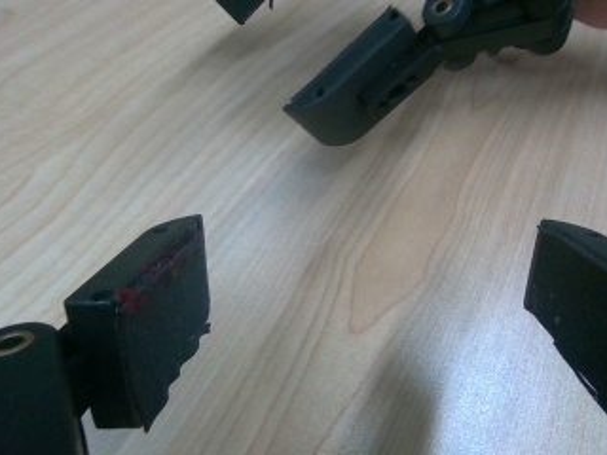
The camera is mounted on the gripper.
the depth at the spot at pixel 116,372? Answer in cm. 6.7 centimetres
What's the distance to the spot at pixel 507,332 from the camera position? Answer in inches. 5.2 inches
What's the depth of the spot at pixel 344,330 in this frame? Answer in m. 0.130 metres
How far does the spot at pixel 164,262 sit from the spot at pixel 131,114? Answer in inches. 4.9 inches
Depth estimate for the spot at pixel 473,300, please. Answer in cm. 13.8 centimetres
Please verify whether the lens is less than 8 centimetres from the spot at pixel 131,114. no
